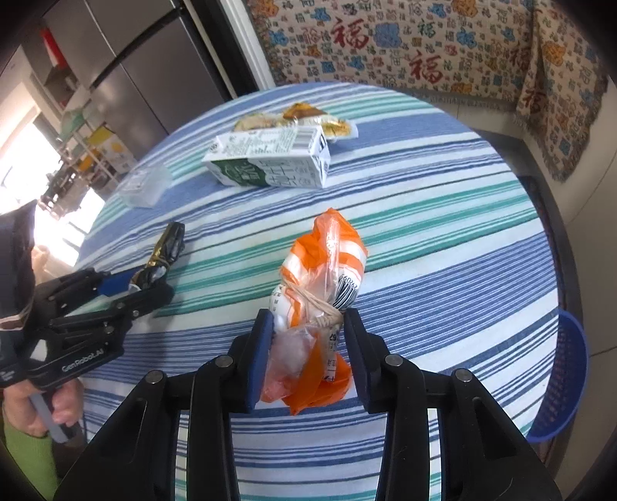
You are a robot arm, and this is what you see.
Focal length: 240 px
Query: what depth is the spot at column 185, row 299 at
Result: approx. 19.2 cm
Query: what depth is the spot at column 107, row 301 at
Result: approx. 21.4 cm
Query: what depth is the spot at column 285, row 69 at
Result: approx. 65.9 cm
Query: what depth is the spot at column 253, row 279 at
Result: approx. 18.7 cm
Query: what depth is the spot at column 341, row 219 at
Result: approx. 13.3 cm
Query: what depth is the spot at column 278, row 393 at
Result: approx. 10.0 cm
